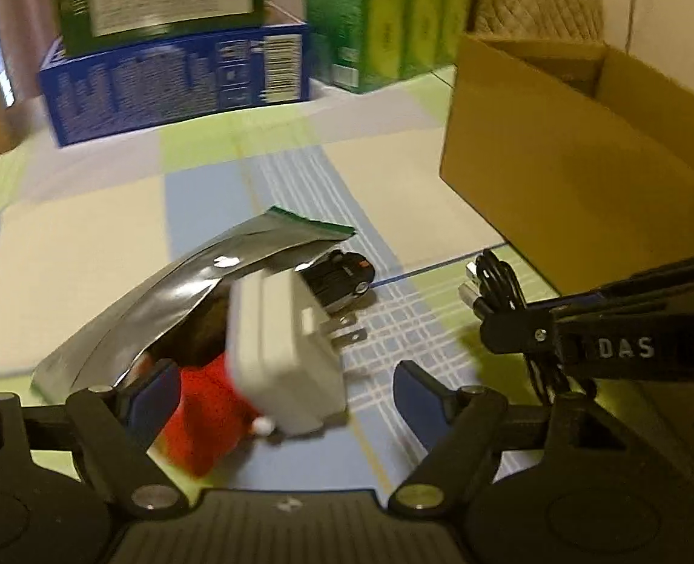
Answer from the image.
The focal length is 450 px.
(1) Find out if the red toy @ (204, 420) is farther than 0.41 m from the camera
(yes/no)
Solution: No.
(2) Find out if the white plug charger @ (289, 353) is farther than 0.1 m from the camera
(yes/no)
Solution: Yes.
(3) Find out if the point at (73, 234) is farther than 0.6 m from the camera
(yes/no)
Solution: No.
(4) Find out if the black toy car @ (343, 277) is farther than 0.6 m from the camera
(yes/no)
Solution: No.
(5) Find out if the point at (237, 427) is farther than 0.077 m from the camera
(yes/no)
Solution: Yes.
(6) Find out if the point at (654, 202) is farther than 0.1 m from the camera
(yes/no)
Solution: Yes.
